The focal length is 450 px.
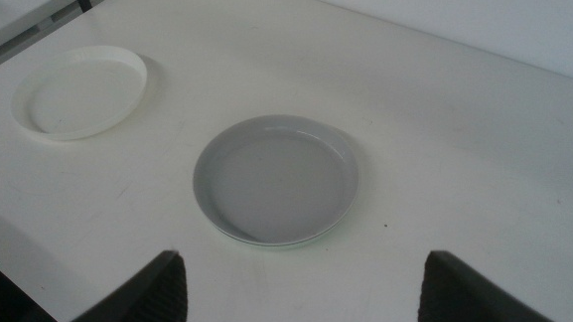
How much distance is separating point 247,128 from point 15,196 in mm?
287

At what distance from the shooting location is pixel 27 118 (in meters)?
0.613

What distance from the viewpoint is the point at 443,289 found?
104 mm

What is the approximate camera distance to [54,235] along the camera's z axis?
0.494m

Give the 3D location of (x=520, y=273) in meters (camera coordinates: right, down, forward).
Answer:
(0.222, 0.107, 0.431)

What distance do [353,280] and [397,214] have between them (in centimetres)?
9.1

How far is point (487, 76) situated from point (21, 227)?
0.602 metres

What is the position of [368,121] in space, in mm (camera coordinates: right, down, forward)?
(103, -49, 563)

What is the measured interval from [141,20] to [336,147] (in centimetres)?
42.0

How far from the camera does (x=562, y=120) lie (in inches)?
21.55

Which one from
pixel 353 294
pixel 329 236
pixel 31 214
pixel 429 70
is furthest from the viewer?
pixel 429 70

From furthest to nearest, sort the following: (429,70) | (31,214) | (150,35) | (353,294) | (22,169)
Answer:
1. (150,35)
2. (429,70)
3. (22,169)
4. (31,214)
5. (353,294)

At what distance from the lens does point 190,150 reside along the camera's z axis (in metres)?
0.559

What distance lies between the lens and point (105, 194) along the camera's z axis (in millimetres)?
525

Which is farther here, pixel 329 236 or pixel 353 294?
pixel 329 236

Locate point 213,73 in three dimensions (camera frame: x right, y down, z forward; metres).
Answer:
(-0.105, -0.125, 0.639)

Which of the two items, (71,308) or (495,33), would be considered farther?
(495,33)

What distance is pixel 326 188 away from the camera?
50.4 centimetres

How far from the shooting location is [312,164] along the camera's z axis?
1.728 ft

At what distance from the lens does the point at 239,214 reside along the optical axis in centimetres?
49.2

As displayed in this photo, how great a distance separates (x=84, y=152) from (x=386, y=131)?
1.248 ft

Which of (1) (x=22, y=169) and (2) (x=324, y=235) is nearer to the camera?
(2) (x=324, y=235)

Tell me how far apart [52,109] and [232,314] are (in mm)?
405
